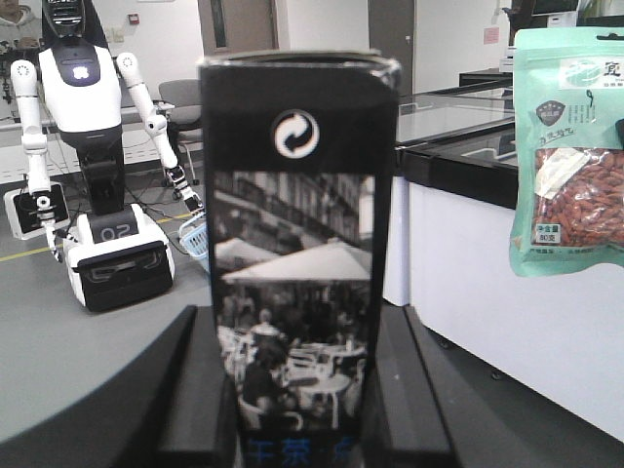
depth difference (point (x=364, y=392) farther than point (x=58, y=443)) = 3 centimeters
distance from point (x=139, y=281) to point (x=58, y=443) = 224 centimeters
viewer distance to point (x=42, y=298) = 235 centimeters
point (x=139, y=281) distance from viewpoint = 217 centimeters
measured distance point (x=364, y=392) to point (x=42, y=298) = 261 centimeters
